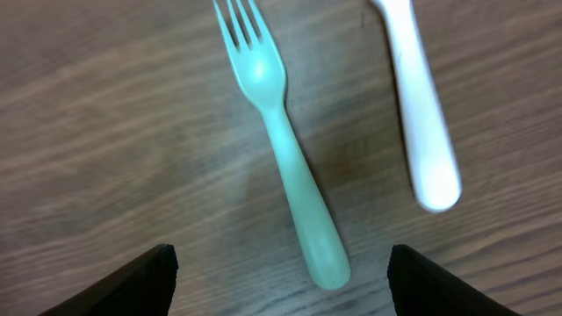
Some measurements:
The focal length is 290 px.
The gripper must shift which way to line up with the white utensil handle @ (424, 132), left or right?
Right.

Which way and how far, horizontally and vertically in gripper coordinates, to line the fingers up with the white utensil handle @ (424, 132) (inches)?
2.8 inches right / 0.9 inches up.

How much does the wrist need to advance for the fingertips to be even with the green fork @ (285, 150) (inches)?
Approx. 2.5 inches.

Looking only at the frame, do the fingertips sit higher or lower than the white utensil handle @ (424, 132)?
Lower.

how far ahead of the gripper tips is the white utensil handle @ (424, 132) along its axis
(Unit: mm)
Approx. 62 millimetres.

